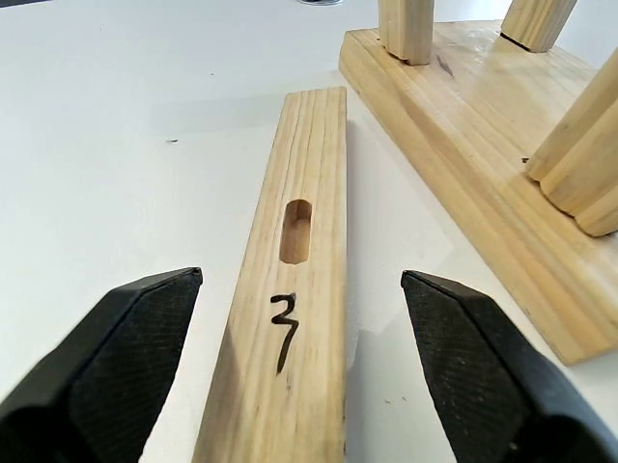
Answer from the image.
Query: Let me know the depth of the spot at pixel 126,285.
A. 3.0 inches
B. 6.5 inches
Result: A
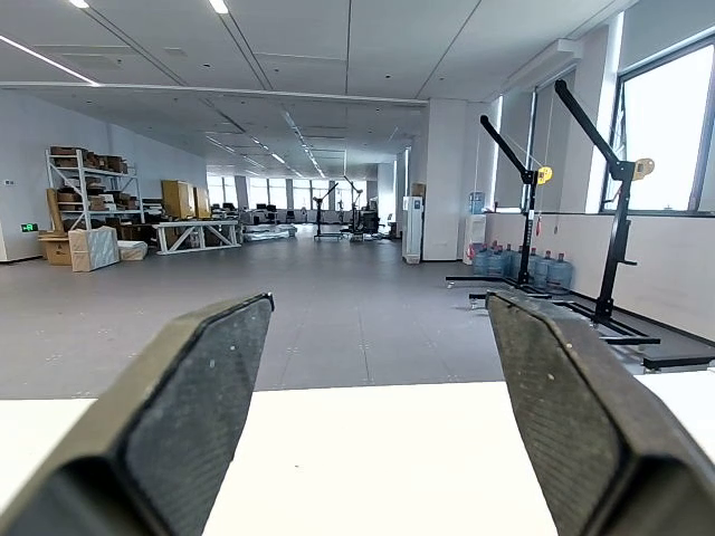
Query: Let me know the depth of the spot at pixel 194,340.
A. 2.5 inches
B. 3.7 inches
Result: A
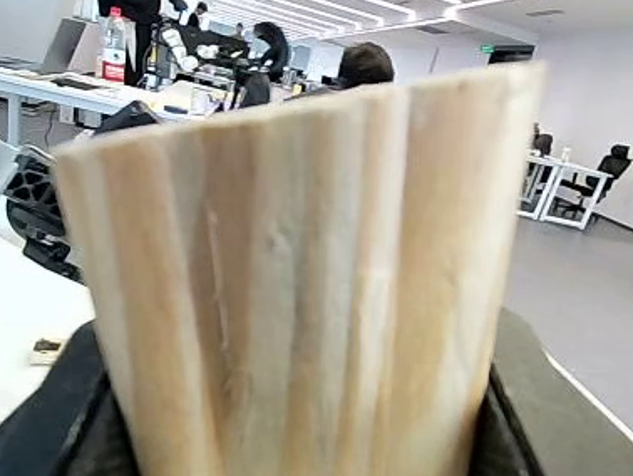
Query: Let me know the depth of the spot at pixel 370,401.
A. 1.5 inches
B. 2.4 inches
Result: B
